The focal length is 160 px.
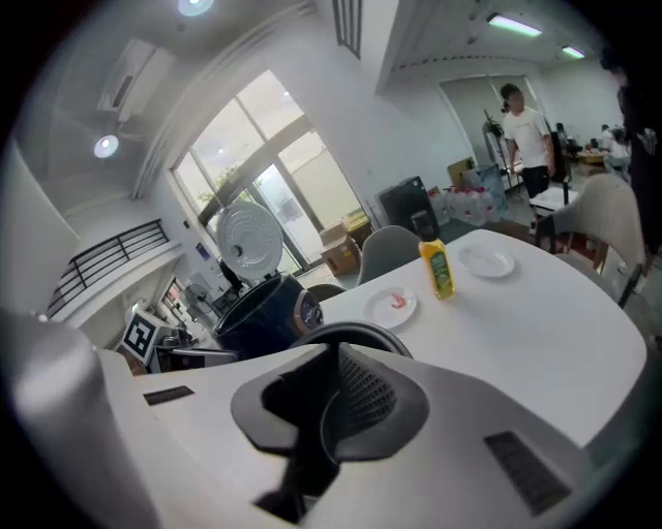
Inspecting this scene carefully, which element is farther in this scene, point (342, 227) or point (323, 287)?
point (342, 227)

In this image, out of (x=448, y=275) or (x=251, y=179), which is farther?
(x=251, y=179)

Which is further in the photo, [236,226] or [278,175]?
[278,175]

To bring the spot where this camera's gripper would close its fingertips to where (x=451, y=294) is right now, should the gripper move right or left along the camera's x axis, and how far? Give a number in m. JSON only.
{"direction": "right", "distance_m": 0.293}

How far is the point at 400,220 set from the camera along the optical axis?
2189mm

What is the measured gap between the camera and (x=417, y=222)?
11.10 inches

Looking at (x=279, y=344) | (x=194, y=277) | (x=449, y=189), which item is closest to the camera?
(x=279, y=344)

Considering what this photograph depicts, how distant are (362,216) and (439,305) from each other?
11.192 feet

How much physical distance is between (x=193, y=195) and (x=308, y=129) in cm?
395.6

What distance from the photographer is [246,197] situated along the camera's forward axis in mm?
3574

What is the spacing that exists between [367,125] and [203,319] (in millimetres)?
7465

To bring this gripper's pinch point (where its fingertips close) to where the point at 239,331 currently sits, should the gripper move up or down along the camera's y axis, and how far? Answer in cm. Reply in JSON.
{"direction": "down", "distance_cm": 7.4}

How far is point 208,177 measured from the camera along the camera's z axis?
132.72 inches

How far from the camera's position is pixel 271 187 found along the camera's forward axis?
11.264ft

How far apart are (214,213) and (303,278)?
3.302 m

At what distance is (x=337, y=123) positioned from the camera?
245.6cm

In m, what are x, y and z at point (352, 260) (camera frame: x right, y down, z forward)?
(0.344, -0.140, 2.774)

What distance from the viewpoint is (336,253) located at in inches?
108.42

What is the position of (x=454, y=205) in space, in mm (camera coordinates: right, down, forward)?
(2114, -1110, 2221)

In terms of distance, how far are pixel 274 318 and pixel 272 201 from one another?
3974 millimetres

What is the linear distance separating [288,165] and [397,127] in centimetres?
249.2

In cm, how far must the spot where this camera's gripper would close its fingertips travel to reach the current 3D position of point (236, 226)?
55.6

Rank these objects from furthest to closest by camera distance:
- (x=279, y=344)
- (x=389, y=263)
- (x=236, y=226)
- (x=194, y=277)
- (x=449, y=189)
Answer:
(x=194, y=277), (x=449, y=189), (x=389, y=263), (x=236, y=226), (x=279, y=344)

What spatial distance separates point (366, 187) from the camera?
296.1 cm

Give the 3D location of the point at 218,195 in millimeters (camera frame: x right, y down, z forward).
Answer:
(-3146, -2021, 3554)

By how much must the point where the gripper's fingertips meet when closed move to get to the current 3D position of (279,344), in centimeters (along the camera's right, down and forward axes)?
(-10.5, 10.7, 19.8)

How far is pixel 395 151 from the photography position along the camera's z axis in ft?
8.434
